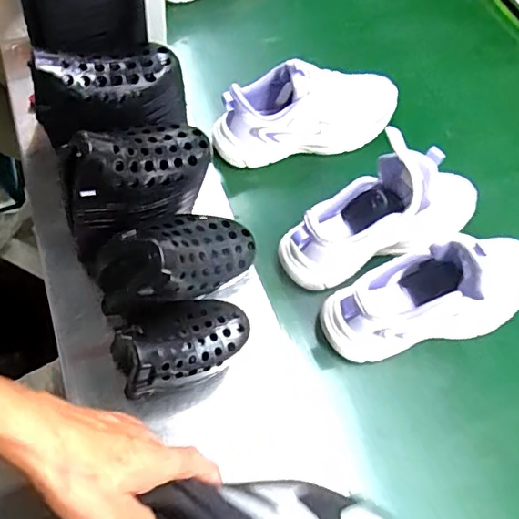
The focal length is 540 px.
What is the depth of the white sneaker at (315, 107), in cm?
70.9
